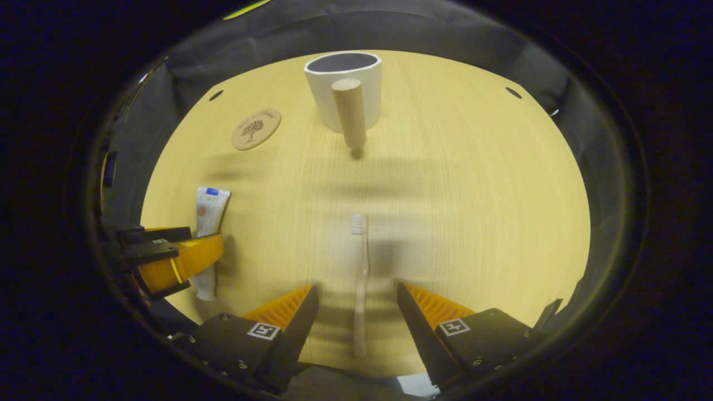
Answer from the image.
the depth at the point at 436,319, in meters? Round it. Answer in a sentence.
Relative to the camera, the point at 436,319 sits at a depth of 0.08 m.
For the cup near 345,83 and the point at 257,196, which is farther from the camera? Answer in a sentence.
Between the cup near 345,83 and the point at 257,196, the object deeper in the scene is the point at 257,196.
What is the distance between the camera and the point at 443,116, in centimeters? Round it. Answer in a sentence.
In this image, the depth of the point at 443,116 is roughly 20 cm.
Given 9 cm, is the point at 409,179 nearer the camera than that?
no
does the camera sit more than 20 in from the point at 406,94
no
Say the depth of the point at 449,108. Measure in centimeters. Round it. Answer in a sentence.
The point at 449,108 has a depth from the camera of 21 cm.
